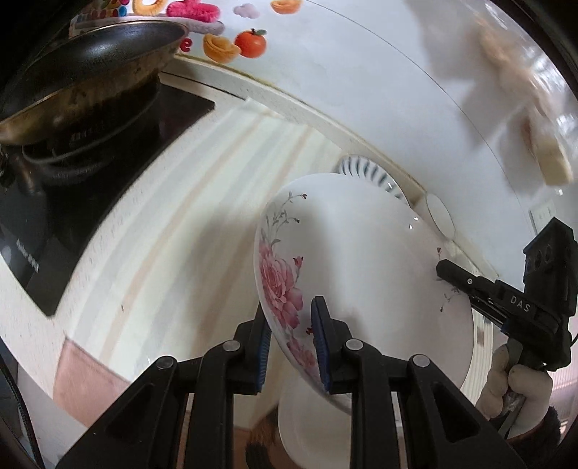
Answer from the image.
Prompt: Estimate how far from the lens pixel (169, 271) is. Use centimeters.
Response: About 20.3 centimeters from the camera.

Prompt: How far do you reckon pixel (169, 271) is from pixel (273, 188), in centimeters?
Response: approx 17.7 centimeters

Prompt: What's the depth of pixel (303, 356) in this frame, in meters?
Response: 0.104 meters.

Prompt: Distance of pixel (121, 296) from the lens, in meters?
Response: The camera is 0.170 meters from pixel (121, 296).

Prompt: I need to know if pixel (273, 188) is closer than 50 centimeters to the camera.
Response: yes

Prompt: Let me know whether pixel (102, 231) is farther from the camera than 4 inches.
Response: yes

